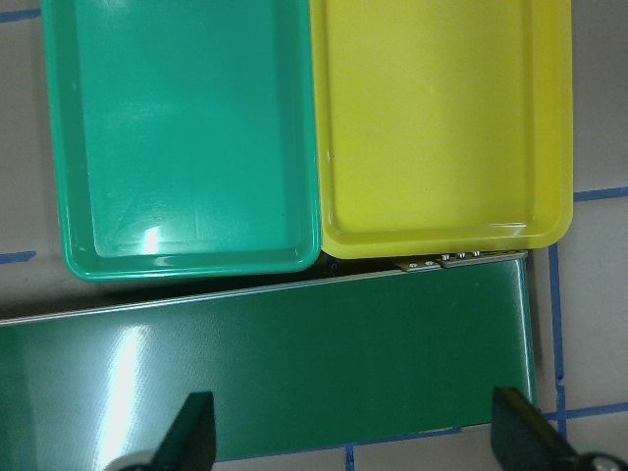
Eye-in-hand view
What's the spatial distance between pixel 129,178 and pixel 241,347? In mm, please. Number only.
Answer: 206
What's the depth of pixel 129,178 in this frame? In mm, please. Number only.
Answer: 459
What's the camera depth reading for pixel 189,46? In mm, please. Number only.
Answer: 454
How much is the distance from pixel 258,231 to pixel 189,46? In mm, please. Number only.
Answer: 197
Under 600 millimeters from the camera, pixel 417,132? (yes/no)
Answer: yes
